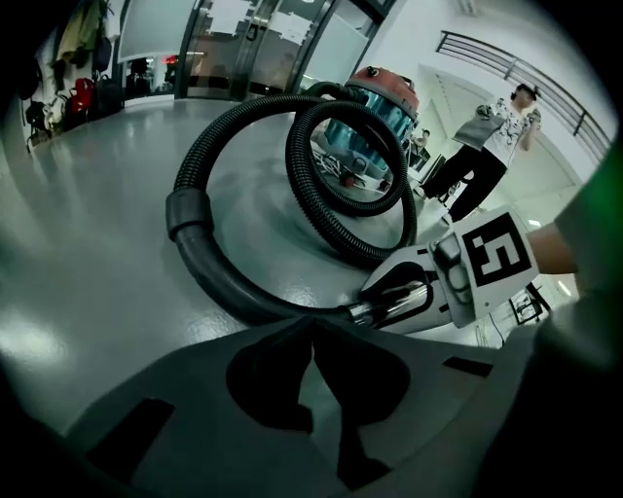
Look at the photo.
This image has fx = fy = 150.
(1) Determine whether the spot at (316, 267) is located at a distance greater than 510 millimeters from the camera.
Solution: No
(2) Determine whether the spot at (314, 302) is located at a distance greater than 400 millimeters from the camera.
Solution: No
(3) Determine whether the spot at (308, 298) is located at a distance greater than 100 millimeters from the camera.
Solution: Yes
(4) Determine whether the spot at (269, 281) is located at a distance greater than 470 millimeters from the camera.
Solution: No
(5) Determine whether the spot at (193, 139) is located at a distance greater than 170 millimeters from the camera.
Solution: Yes
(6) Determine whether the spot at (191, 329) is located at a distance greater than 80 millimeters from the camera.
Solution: Yes
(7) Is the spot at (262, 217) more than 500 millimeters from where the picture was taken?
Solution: No
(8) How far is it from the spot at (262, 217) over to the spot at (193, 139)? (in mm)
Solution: 481
